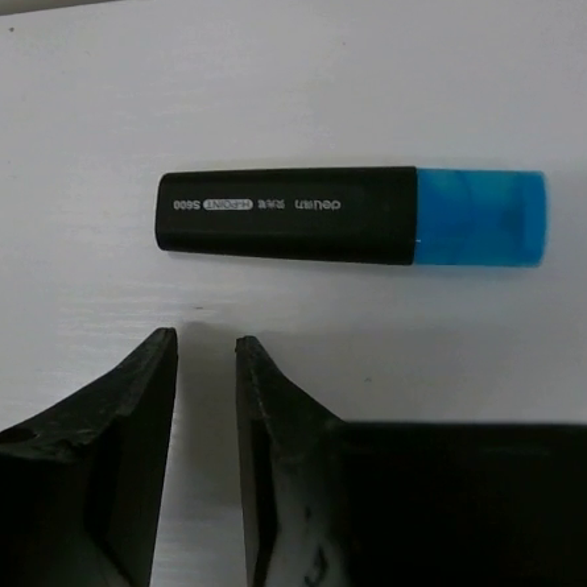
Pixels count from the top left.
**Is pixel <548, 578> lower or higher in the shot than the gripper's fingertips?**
Lower

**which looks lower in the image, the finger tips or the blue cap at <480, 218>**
The finger tips

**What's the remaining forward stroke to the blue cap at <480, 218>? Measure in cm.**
1.5

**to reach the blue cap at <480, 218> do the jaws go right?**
Yes

